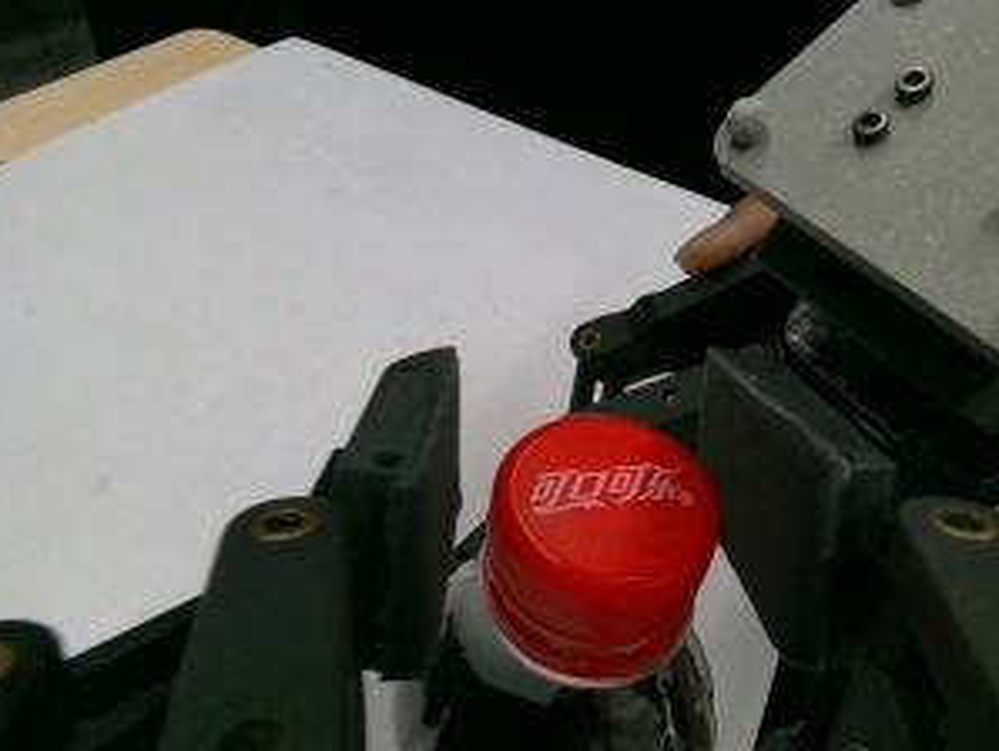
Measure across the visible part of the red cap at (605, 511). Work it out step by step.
Physical size ≈ 3.9 cm
Edge pixels: (553, 668), (636, 420)
Apparent size = √((636 - 553)² + (668 - 420)²) = 262 px
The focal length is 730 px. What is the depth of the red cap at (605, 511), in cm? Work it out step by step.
Distance = focal length × physical size / apparent size = 730 × 3.9 / 262 = 10.9 cm
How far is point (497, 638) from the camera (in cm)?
11.7
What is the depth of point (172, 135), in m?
0.463
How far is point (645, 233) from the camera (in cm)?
48.0
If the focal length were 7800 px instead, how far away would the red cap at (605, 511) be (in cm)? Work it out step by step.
Distance = focal length × physical size / apparent size = 7800 × 3.9 / 262 = 116.1 cm
